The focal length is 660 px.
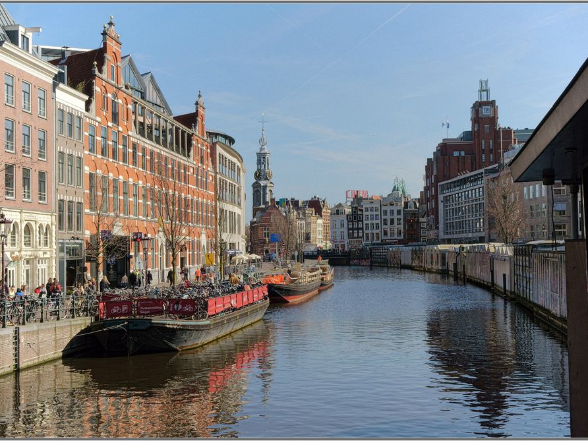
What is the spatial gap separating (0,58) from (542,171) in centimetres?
3220

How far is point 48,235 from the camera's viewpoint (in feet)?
133

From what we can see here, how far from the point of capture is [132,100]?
54.7 metres

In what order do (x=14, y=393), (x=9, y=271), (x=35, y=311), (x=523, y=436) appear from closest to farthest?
(x=523, y=436) → (x=14, y=393) → (x=35, y=311) → (x=9, y=271)

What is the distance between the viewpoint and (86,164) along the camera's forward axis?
150 ft

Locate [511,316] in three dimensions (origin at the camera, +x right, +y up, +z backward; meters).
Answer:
(13.68, -6.05, -41.19)

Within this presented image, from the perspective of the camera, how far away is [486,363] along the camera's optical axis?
1012 inches

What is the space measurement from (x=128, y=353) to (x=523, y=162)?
21.3 meters

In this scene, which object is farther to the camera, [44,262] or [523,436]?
[44,262]

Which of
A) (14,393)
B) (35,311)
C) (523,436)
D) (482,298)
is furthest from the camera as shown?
(482,298)

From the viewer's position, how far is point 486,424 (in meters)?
17.3

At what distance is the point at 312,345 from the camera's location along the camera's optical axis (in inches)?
1239

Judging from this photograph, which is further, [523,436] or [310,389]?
[310,389]

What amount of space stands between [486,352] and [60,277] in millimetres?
26153

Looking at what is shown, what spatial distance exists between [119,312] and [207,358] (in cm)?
474

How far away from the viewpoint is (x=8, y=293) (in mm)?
30589

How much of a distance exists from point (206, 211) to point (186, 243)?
14.0m

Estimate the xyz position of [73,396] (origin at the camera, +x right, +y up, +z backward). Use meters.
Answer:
(-6.87, -5.49, -20.56)

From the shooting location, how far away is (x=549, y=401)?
19417 millimetres

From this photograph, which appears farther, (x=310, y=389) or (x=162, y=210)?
(x=162, y=210)

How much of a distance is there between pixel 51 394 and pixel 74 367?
184 inches

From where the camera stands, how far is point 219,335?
33.0 meters

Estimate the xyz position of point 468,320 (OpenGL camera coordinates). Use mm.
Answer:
(10695, -6146, -40249)
